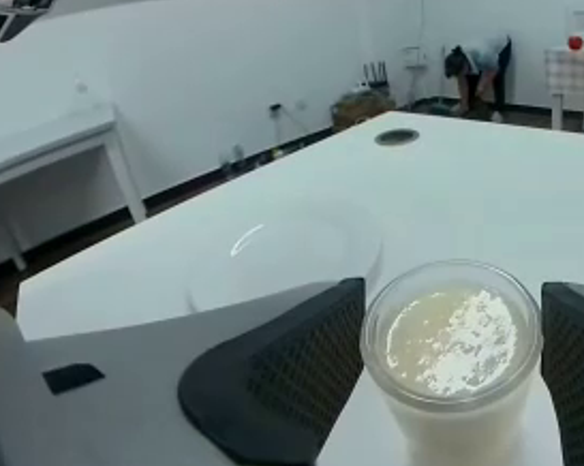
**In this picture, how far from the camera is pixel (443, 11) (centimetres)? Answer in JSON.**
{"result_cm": 239.4}

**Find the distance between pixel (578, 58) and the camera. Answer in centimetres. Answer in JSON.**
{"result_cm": 92.2}

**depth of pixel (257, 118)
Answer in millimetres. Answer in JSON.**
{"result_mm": 2503}

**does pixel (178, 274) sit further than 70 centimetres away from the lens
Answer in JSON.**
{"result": false}

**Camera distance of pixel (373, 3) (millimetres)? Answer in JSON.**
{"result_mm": 2413}

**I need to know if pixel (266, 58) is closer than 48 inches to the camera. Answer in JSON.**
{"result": false}

